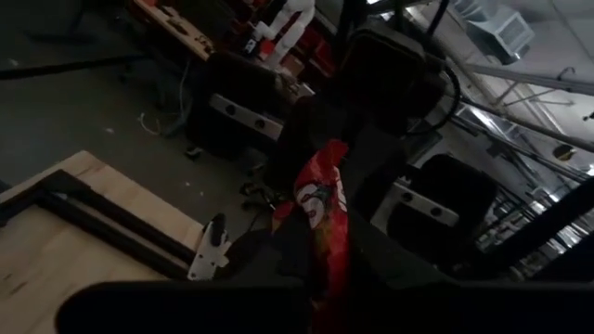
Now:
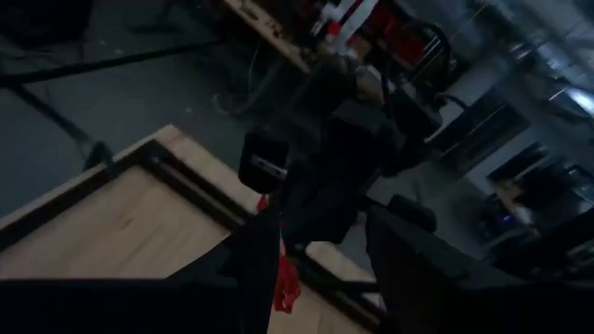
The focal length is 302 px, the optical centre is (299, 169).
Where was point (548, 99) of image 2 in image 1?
[455, 114]
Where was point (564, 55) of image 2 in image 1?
[464, 77]
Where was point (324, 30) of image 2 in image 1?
[257, 48]
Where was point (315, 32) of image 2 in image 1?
[248, 50]
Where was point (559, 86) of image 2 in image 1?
[462, 104]
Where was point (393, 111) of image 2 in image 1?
moved
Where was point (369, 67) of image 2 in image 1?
[304, 84]
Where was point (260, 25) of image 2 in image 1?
[190, 40]
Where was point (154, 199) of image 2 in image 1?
[62, 248]
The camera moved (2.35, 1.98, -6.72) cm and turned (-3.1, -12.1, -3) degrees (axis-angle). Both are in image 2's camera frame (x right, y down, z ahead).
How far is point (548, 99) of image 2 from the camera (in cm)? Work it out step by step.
Match in image 1: (455, 114)
Lens distortion: small
With the camera's turn undone = (455, 114) rotated by (3.1, 12.1, 3) degrees = (554, 99)
Disparity in x = 554 - 548 = 6 px, too small to triangulate
Estimated depth ≈ 434.0 cm
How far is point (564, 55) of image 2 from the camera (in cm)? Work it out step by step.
Match in image 1: (464, 77)
Lens distortion: small
With the camera's turn undone = (464, 77) rotated by (3.1, 12.1, 3) degrees = (570, 54)
Disparity in x = 570 - 564 = 6 px, too small to triangulate
Estimated depth ≈ 406.8 cm
